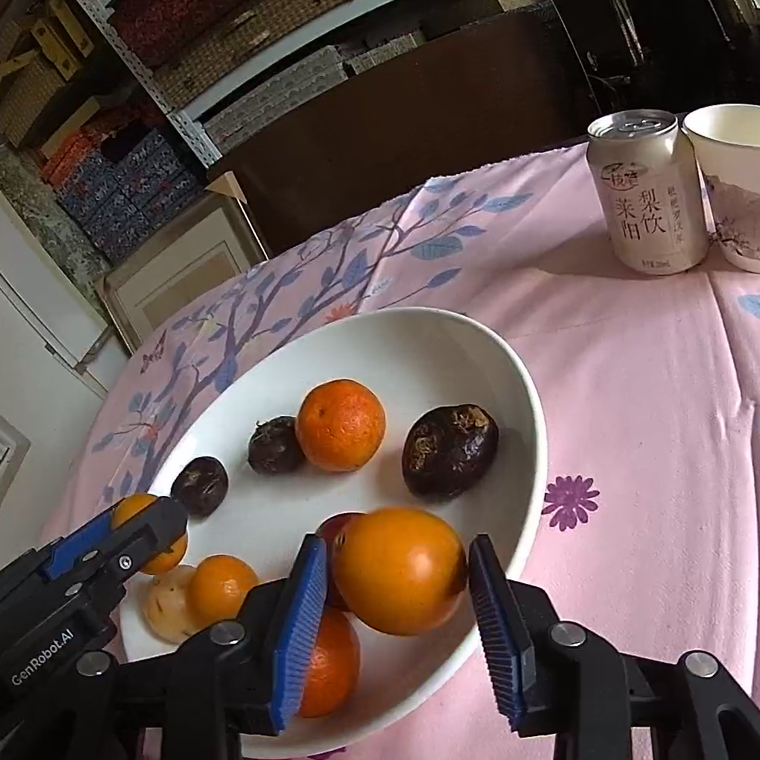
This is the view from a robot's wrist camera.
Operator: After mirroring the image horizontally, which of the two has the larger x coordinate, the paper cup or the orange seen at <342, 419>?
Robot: The orange.
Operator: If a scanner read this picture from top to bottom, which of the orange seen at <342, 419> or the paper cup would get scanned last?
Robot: The orange.
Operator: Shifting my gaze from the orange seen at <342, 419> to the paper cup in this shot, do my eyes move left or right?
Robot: Right.
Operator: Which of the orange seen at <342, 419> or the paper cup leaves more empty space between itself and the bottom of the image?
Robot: The paper cup.
